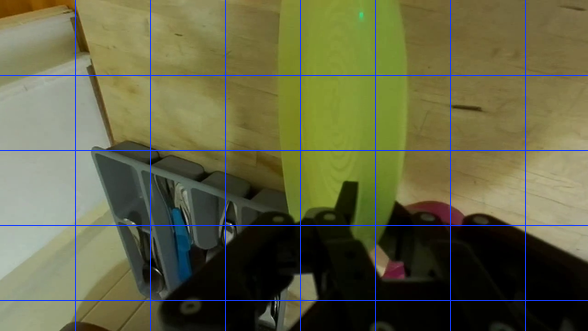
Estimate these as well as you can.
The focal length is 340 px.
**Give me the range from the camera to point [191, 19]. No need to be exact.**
I'd estimate 296 millimetres.

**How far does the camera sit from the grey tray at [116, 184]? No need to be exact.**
Estimated at 436 millimetres.

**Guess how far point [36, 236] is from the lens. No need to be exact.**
Its depth is about 1671 millimetres.

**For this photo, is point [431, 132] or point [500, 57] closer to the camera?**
Point [500, 57] is closer to the camera.

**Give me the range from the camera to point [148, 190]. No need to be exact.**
Estimated at 400 millimetres.

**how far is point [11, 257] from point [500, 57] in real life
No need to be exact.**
2055 millimetres or so.

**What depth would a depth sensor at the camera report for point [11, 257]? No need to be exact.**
It's 1576 millimetres away.

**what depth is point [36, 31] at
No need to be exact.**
That's 1397 millimetres.

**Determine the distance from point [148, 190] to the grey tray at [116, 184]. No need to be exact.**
Straight line: 67 millimetres.

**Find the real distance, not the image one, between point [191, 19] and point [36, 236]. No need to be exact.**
About 1883 millimetres apart.

